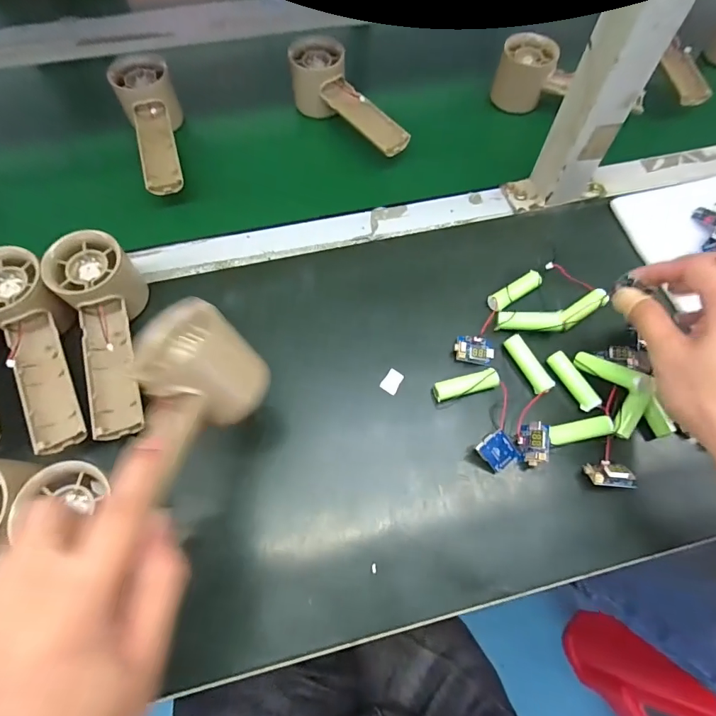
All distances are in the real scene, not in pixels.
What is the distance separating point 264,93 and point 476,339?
366 mm

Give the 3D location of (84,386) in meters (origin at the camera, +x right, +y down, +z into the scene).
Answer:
(-0.196, 0.020, 0.311)

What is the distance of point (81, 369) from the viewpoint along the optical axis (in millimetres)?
316

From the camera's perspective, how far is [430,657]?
0.414 meters

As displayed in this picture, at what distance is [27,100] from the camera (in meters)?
0.888

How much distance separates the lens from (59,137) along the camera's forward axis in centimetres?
97.7

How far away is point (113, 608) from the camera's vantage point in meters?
0.171

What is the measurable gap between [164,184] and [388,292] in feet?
0.770

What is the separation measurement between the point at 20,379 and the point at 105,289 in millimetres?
88

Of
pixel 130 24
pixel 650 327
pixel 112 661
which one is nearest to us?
pixel 112 661

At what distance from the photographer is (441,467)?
32.2 cm

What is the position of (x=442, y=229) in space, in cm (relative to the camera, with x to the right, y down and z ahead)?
(8.0, -12.1, 40.8)

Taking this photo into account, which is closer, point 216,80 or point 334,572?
point 334,572

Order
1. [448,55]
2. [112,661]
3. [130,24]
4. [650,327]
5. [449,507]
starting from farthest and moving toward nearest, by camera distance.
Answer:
[448,55] → [130,24] → [449,507] → [650,327] → [112,661]

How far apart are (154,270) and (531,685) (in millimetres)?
1087

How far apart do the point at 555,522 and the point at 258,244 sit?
1.102 feet

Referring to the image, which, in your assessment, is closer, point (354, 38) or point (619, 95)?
point (619, 95)

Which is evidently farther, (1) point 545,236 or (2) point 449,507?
(1) point 545,236

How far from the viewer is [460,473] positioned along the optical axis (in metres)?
0.321

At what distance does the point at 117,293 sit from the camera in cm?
33.1

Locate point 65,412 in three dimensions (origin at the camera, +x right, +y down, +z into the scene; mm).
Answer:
(-210, 39, 311)

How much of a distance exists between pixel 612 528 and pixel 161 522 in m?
0.293

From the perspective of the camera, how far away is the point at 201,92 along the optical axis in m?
0.465
